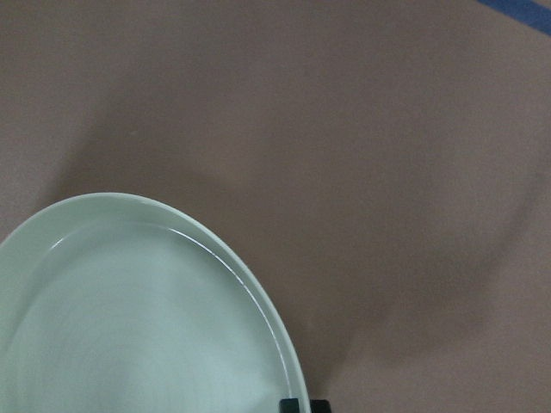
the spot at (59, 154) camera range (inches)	8.4
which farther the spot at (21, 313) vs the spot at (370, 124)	spot at (21, 313)
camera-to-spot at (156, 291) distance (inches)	7.5
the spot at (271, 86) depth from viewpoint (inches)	7.3
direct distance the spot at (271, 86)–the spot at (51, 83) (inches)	4.9
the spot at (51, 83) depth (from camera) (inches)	8.6
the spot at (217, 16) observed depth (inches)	7.7
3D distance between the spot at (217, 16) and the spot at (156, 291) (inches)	5.4
